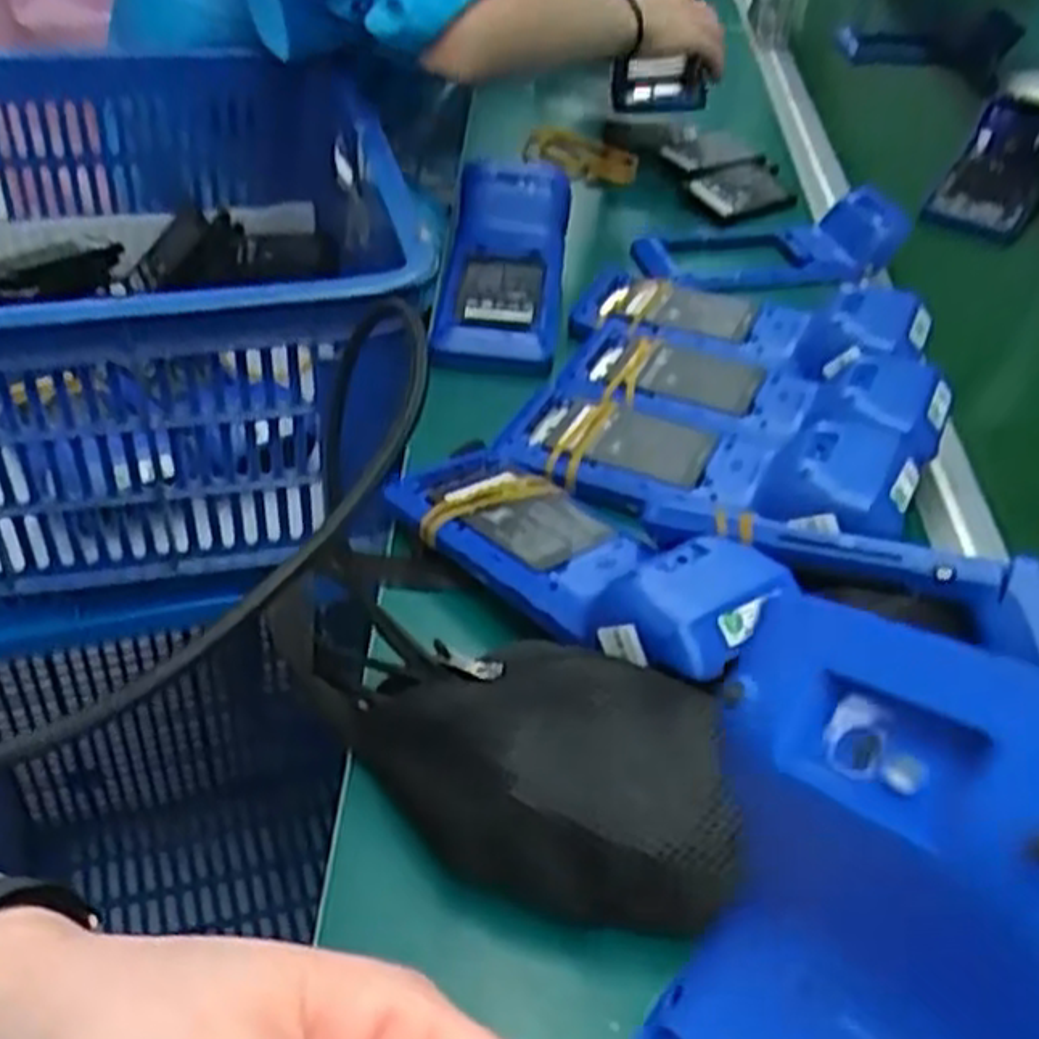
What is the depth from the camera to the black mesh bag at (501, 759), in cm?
46.4
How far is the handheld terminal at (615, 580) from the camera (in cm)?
54.2
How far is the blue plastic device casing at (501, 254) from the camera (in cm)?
81.0
